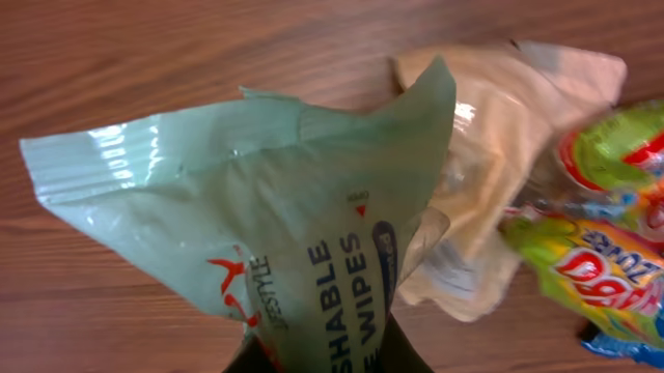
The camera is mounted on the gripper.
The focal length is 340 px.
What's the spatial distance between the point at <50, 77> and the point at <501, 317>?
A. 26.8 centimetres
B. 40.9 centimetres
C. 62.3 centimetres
B
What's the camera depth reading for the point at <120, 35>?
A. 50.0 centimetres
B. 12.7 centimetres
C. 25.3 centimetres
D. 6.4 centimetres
C
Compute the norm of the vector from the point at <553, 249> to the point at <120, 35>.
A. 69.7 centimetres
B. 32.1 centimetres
B
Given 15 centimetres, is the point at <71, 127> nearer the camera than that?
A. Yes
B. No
B
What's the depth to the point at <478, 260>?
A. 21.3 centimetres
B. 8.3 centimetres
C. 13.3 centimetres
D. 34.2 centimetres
A
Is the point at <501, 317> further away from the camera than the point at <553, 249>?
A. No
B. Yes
B
